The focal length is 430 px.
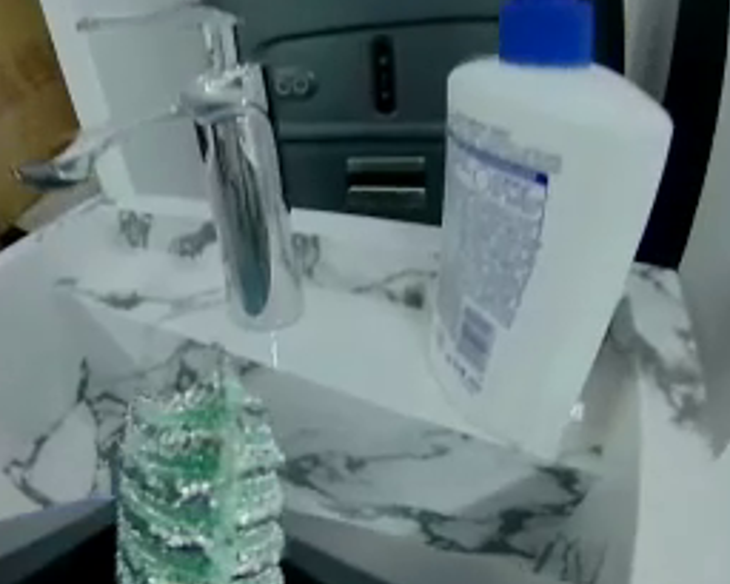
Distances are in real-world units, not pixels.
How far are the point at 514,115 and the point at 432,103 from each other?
1.338ft

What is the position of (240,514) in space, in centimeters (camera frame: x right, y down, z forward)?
(-1.9, 3.8, 6.7)

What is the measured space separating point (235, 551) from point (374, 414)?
0.521ft

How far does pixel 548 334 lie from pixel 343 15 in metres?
0.46

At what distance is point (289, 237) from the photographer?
0.801 feet

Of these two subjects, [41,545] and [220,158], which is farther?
[220,158]

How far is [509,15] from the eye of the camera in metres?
0.14

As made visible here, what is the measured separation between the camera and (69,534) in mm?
65

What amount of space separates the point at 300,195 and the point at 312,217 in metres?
0.34

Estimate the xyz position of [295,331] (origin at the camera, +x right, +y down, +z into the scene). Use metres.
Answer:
(-0.040, 0.024, 0.256)

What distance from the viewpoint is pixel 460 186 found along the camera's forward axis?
0.17 meters

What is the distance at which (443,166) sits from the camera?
0.54 meters

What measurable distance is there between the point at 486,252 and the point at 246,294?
140 millimetres

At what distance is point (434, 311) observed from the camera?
23.0cm

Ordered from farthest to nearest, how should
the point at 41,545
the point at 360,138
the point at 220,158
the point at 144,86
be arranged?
1. the point at 144,86
2. the point at 360,138
3. the point at 220,158
4. the point at 41,545

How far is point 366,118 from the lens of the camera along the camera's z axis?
53.2 centimetres

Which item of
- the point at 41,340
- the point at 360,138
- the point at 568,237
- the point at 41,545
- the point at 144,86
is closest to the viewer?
the point at 41,545

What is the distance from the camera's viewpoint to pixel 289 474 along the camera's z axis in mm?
293

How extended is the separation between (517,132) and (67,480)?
381 millimetres

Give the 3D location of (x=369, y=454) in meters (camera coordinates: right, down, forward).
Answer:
(0.006, 0.090, 0.240)

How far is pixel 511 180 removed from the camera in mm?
143

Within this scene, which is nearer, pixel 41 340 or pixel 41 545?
pixel 41 545

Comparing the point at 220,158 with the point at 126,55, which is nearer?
the point at 220,158
